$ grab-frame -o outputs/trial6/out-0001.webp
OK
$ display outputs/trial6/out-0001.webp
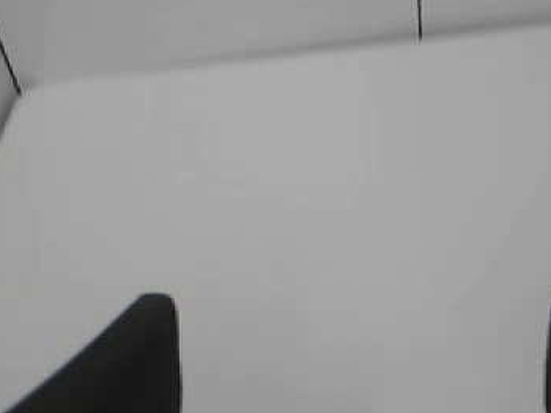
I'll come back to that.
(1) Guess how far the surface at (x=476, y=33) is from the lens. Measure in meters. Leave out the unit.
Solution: 0.759
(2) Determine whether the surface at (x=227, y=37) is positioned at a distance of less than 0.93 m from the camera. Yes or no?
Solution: Yes
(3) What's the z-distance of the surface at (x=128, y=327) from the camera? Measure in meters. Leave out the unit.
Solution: 0.108
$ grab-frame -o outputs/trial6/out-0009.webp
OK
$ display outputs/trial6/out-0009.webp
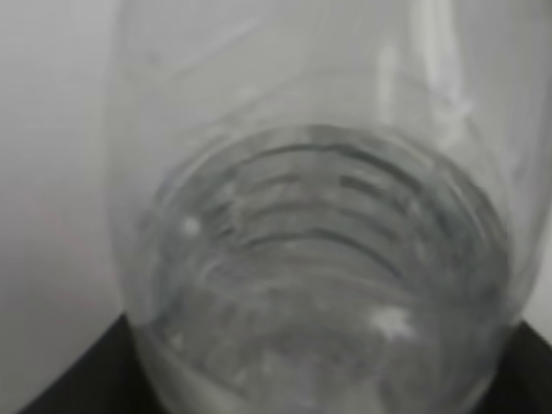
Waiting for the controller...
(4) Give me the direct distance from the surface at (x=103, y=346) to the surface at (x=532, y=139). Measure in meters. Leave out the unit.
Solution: 0.184
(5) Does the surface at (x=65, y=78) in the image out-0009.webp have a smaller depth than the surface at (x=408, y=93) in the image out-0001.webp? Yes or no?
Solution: Yes
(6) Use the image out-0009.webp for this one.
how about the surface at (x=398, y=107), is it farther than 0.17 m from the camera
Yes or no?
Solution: Yes
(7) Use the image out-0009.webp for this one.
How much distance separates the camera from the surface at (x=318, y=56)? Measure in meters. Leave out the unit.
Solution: 0.266
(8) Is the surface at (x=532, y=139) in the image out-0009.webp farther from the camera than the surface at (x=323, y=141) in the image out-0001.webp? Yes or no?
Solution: No
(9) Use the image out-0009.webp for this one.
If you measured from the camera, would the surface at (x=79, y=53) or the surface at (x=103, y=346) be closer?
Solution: surface at (x=103, y=346)
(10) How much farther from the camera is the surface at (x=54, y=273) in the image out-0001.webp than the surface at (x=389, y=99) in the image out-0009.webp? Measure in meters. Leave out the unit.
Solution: 0.326
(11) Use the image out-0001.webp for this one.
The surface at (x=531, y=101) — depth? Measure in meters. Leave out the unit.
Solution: 0.661
